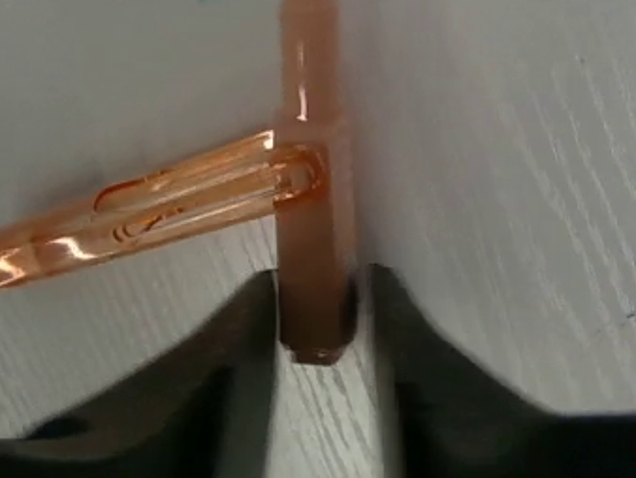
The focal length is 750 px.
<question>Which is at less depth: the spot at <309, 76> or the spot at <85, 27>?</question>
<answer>the spot at <309, 76></answer>
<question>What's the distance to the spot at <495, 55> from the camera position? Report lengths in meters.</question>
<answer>about 0.136 m</answer>
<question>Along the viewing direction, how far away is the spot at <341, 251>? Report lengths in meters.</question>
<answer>about 0.139 m</answer>
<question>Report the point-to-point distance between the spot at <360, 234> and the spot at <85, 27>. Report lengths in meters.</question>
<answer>about 0.072 m</answer>
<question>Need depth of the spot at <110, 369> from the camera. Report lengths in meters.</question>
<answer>about 0.178 m</answer>
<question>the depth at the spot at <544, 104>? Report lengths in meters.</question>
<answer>about 0.136 m</answer>
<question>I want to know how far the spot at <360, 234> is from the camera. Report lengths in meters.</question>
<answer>about 0.153 m</answer>
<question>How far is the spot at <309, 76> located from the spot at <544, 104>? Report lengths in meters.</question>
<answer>about 0.044 m</answer>
